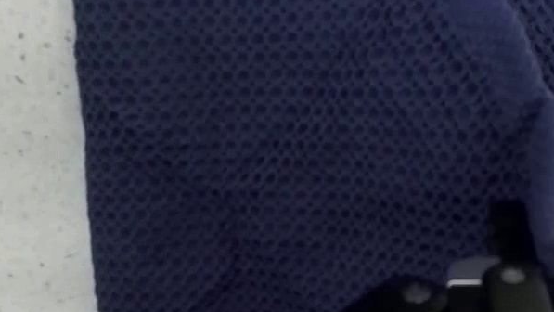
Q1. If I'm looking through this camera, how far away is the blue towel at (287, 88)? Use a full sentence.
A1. The image puts the blue towel at (287, 88) at a depth of 20.8 cm.

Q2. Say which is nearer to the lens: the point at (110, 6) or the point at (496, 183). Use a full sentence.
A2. In this photo, of the point at (110, 6) and the point at (496, 183), the one closer to the camera is the point at (496, 183).

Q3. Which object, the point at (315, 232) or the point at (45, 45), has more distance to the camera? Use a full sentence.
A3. Measured from the camera, the farther of the point at (315, 232) and the point at (45, 45) is the point at (45, 45).

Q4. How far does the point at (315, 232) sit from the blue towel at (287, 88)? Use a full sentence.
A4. Taking depth into account, the blue towel at (287, 88) and the point at (315, 232) are 4.4 cm apart.

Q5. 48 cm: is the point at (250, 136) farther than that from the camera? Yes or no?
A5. No.

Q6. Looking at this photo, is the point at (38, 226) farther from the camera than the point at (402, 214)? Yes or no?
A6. Yes.

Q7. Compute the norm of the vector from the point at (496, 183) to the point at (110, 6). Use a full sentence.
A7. The estimated distance from the point at (110, 6) to the point at (496, 183) is 13.4 cm.

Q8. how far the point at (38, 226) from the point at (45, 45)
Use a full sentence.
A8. Taking depth into account, the point at (38, 226) and the point at (45, 45) are 6.9 cm apart.

